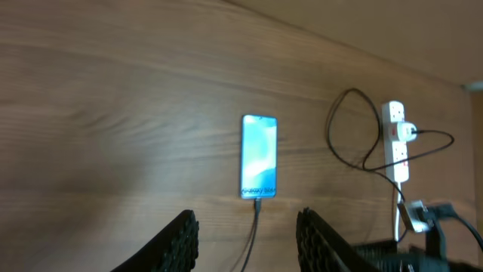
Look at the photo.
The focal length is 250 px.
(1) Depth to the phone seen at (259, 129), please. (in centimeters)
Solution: 47.7cm.
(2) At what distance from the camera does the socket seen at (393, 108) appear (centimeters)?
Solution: 62.9cm.
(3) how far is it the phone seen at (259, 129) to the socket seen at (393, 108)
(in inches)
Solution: 15.5in.
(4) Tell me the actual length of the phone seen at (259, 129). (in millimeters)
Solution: 156mm.
